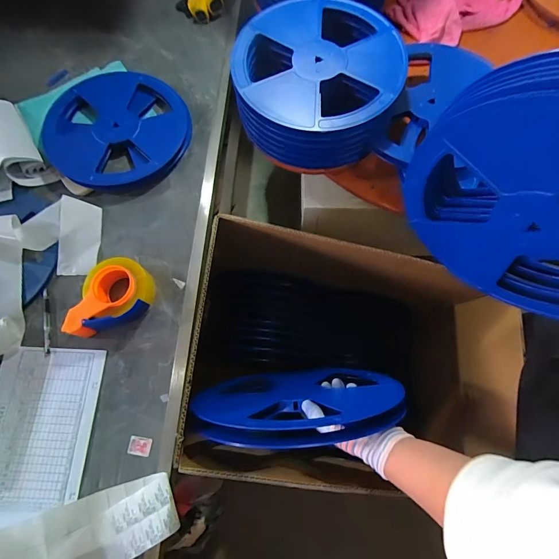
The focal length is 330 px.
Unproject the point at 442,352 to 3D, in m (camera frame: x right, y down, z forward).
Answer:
(0.352, 0.158, 0.722)

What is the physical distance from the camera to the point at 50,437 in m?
0.62

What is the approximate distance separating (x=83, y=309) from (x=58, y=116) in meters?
0.49

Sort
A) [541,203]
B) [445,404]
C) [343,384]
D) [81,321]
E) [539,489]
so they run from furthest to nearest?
[445,404]
[81,321]
[343,384]
[541,203]
[539,489]

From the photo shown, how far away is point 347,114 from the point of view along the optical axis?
58.2 centimetres

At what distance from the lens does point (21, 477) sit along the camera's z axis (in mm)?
596

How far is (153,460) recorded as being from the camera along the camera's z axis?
0.60 meters

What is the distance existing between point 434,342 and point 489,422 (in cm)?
17.5

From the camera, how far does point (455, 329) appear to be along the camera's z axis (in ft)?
2.40

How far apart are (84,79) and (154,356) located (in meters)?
0.73

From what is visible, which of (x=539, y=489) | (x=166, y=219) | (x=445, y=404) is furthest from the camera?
(x=166, y=219)

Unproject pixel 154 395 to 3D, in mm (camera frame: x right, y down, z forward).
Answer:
(-239, 223, 640)

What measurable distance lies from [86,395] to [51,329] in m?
0.16

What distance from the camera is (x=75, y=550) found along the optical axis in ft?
1.83

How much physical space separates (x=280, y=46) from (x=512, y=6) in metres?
0.66

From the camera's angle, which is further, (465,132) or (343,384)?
(343,384)

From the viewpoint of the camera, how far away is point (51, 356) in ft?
2.18

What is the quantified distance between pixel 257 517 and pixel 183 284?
2.197 ft

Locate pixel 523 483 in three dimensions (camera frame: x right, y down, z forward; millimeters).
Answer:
(182, 152, 249)

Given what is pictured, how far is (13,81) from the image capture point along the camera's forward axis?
37.60 inches

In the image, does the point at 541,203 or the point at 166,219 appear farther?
the point at 166,219

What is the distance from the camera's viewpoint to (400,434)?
0.42 metres

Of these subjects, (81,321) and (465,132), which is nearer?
(465,132)
